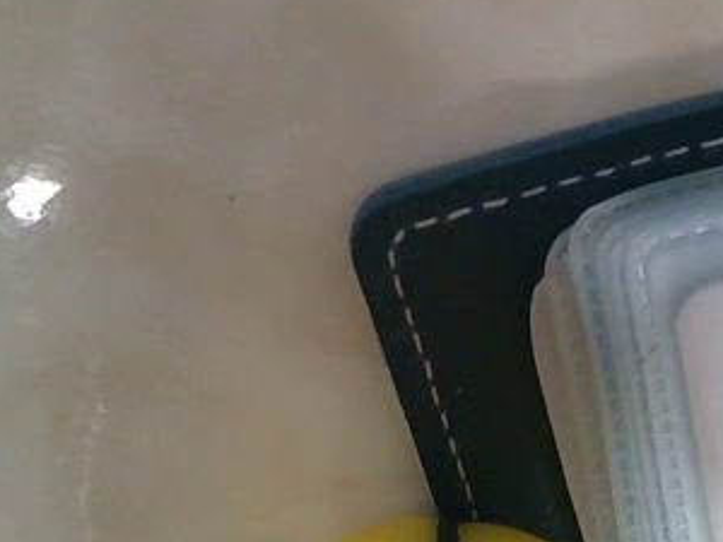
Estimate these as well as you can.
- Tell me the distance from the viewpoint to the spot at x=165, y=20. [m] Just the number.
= 0.071
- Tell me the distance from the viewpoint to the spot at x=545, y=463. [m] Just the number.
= 0.085
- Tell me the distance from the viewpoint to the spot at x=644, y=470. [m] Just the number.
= 0.078
